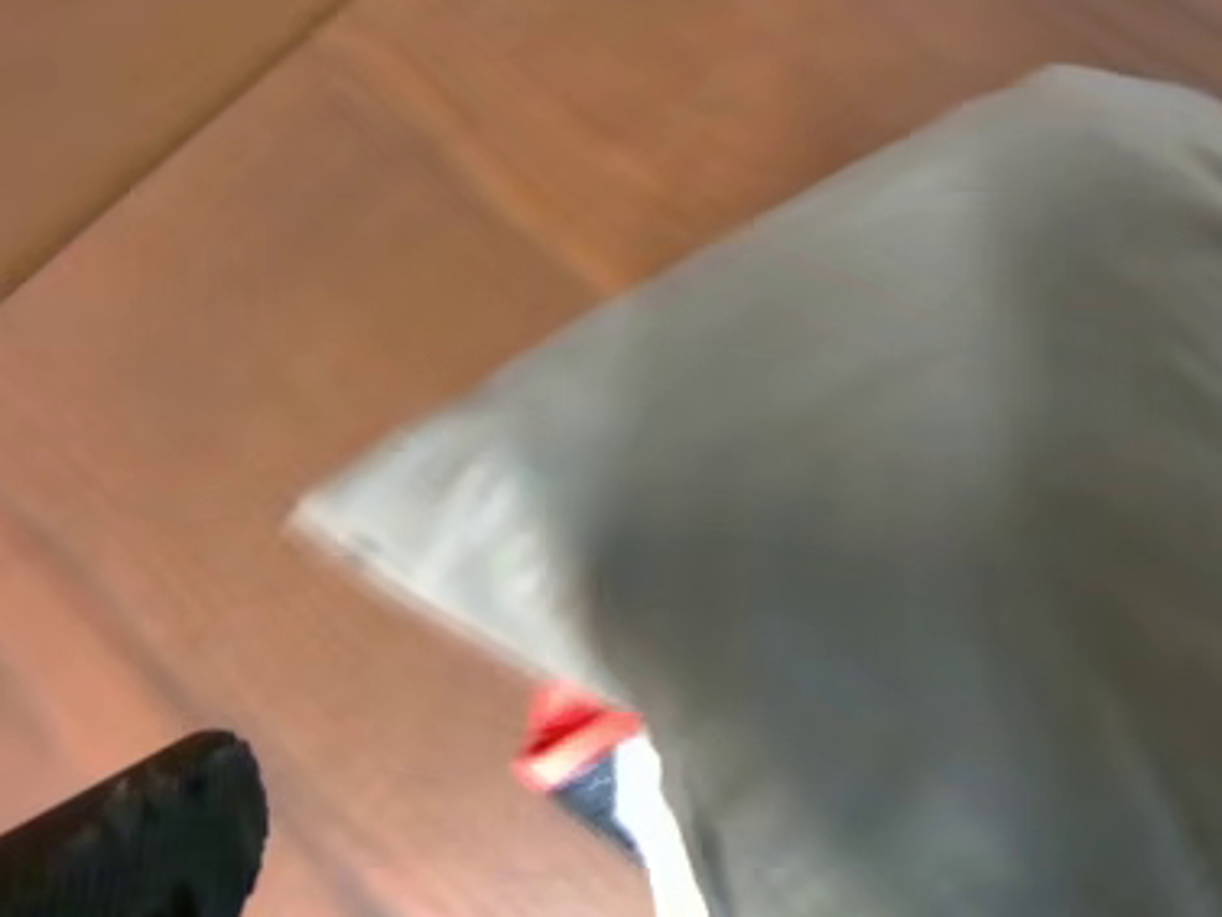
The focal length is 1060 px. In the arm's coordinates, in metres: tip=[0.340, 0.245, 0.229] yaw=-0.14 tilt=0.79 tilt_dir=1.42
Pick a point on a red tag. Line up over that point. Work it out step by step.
Red tag: at (580, 733)
Spot straight below the gripper: (745, 783)
Offset right in the picture ≈ -0.050 m
Offset up in the picture ≈ 0.013 m
Picture right, in the arm's axes = (cos(yaw), sin(yaw)) = (cos(-0.14), sin(-0.14)) = (0.990, -0.140)
Picture up, in the arm's axes = (-sin(yaw), cos(yaw)) = (0.140, 0.990)
Move = offset right * picture right + offset up * picture up = -0.050 * (0.990, -0.140) + 0.013 * (0.140, 0.990) = (-0.048, 0.020) m
Goal = tip + move = (0.340, 0.245) + (-0.048, 0.020) = (0.292, 0.265) m
Distance to move = sqrt((-0.048)^2 + 0.020^2) = 0.052 m
Lined up before moving (within 0.02 m)? 0.052 >= 0.02, so no
